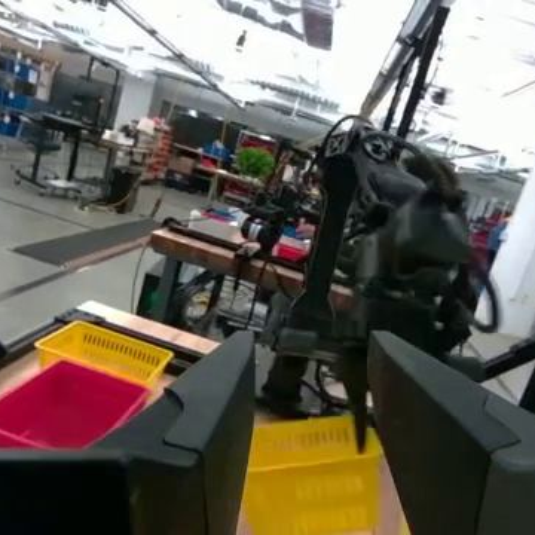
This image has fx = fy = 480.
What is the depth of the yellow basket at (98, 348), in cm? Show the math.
Physical size: about 17.3 cm
Edges: (40, 340), (165, 365)
Apparent size = sqrt((165 - 40)^2 + (365 - 340)^2) = 127 px
Distance = focal length * physical size / apparent size = 480 * 17.3 / 127 = 65.4 cm
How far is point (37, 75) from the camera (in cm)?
530.4
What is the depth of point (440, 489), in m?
0.071
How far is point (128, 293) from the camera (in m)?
3.564
